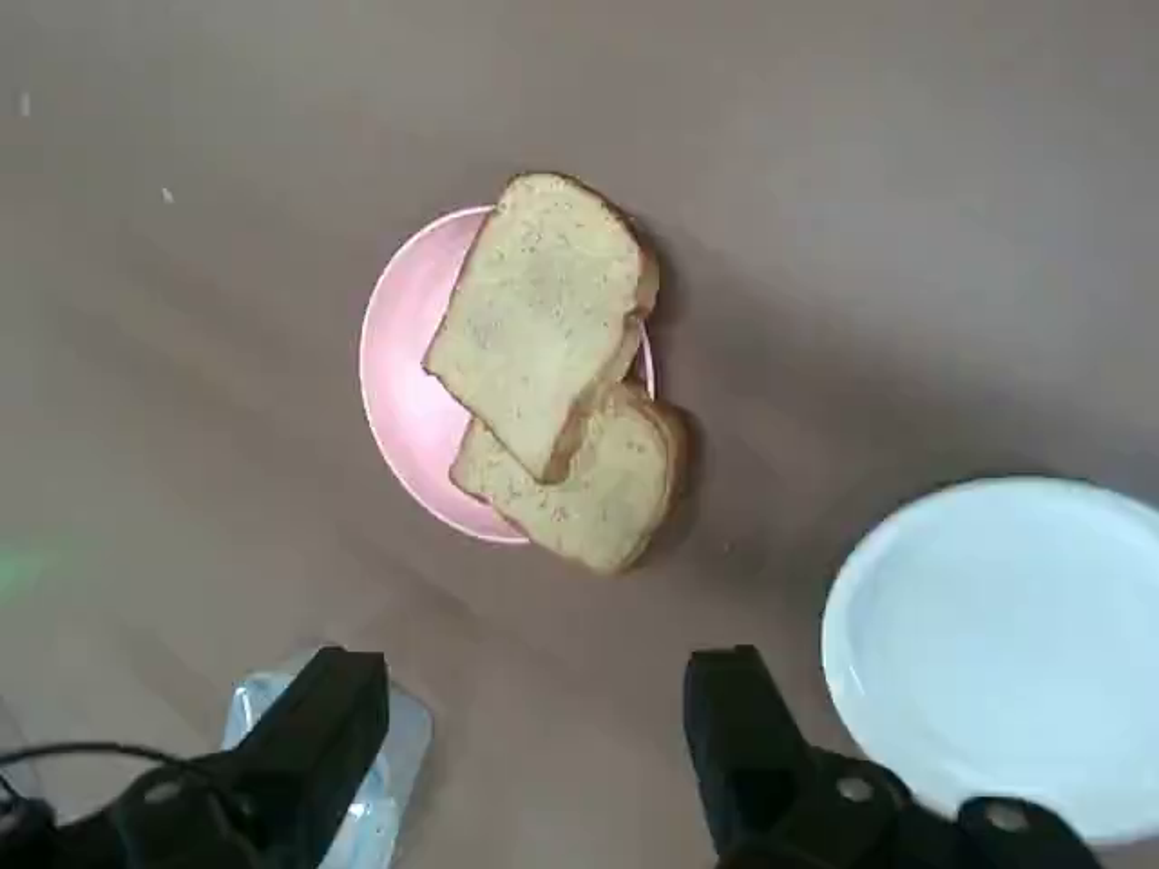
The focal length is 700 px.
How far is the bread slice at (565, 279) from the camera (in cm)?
38.4
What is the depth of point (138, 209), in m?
0.55
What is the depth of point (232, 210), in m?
0.51
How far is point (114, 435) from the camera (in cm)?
61.4
